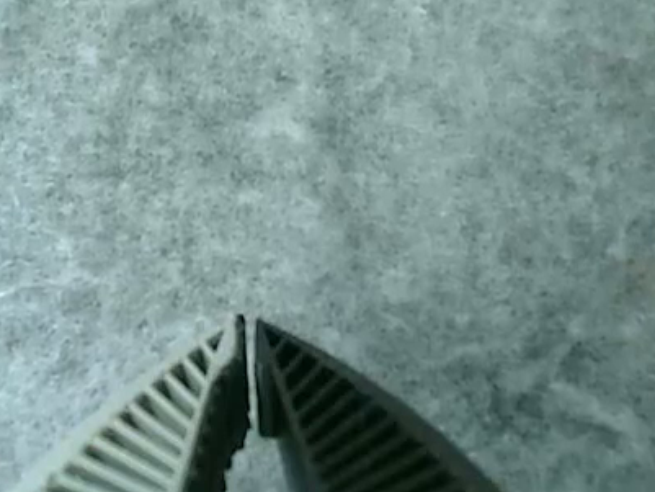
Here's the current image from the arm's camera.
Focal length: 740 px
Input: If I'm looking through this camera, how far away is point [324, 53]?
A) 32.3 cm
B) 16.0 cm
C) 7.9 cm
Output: B
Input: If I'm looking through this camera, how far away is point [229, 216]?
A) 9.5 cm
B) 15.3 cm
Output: B
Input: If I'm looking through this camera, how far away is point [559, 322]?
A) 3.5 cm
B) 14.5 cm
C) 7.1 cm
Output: B
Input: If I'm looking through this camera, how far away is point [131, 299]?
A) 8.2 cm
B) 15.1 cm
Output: B
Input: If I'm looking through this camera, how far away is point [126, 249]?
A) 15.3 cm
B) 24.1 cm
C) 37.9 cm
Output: A
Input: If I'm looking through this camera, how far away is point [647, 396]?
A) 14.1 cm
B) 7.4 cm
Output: A
